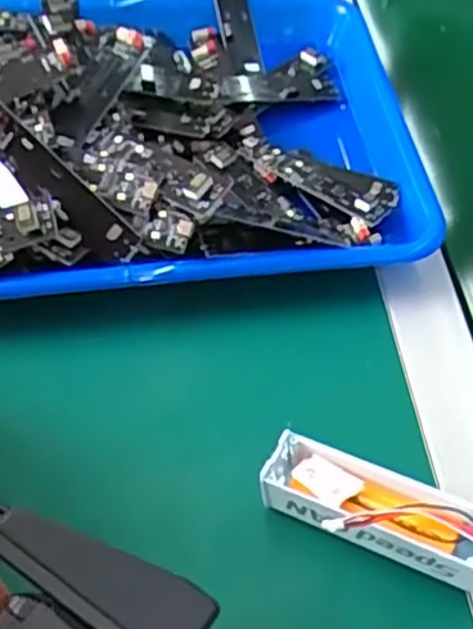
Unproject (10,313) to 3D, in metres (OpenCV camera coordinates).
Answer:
(-0.105, 0.000, 0.358)

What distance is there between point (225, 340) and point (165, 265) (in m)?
0.048

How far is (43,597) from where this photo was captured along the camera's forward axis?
0.699ft

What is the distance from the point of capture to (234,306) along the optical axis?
0.374 metres

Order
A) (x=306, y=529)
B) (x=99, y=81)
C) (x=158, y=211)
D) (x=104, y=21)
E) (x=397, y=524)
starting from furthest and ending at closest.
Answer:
(x=104, y=21) → (x=99, y=81) → (x=158, y=211) → (x=306, y=529) → (x=397, y=524)

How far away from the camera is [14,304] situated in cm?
35.7

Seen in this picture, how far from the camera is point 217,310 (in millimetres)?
373

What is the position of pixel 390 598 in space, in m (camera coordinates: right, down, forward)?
(0.062, 0.116, 0.287)

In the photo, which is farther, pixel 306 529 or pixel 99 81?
pixel 99 81

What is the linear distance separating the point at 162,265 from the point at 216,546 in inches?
5.34

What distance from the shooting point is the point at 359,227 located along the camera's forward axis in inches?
15.63

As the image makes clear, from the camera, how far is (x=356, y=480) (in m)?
0.288

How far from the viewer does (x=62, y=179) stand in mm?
360

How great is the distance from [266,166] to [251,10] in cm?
16.0

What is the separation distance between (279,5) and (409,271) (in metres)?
0.239

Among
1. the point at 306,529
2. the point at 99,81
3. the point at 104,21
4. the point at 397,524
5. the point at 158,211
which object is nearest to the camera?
the point at 397,524

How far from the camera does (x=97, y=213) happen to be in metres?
0.358

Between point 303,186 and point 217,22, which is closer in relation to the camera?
point 303,186

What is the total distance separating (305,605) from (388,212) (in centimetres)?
21.9

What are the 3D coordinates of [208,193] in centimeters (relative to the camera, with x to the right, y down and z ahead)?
(-1.2, -5.6, 35.0)

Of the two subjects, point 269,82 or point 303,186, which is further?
point 269,82

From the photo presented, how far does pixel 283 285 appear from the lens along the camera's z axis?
1.229 feet

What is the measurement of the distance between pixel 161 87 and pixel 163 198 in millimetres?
101
